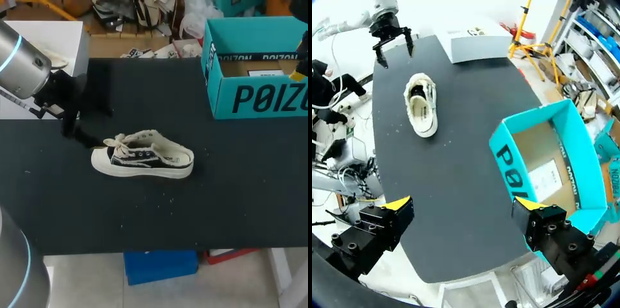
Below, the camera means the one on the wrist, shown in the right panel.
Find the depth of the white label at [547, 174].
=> Roughly 41.3 cm.
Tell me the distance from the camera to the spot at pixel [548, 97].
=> Depth: 139.2 cm.
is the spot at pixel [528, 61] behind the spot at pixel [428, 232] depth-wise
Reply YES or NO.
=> YES
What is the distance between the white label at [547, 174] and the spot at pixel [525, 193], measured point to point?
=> Best guess: 20.2 cm.
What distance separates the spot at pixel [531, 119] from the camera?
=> Close to 36.4 cm.
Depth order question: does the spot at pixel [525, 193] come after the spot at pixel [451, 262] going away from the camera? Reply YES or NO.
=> NO
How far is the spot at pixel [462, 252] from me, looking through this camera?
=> Somewhere near 34.6 cm.
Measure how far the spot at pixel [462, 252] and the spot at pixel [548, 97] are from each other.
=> It's about 181.8 cm.
